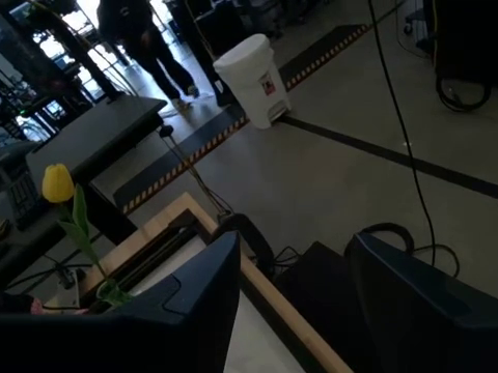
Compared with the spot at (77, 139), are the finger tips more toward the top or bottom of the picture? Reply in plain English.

The finger tips are closer to the bottom edge than the spot at (77, 139).

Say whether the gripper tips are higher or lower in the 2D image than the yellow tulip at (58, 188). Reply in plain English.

The gripper tips are lower in the 2D image.

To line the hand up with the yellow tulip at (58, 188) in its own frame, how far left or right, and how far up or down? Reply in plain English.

It's 26.0 centimetres to the left and 8.5 centimetres down in the gripper's frame.

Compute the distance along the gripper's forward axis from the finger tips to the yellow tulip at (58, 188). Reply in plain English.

The yellow tulip at (58, 188): 28.3 centimetres.

